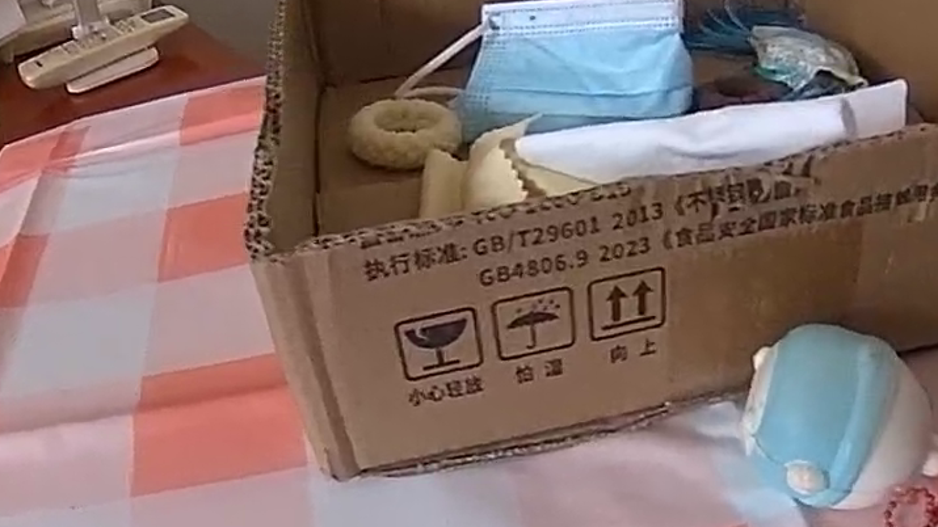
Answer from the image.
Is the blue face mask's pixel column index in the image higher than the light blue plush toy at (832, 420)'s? no
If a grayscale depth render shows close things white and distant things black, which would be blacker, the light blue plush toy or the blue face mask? the blue face mask
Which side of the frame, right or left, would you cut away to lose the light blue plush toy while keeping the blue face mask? right
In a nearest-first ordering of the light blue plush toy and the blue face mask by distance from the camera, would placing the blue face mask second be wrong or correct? correct
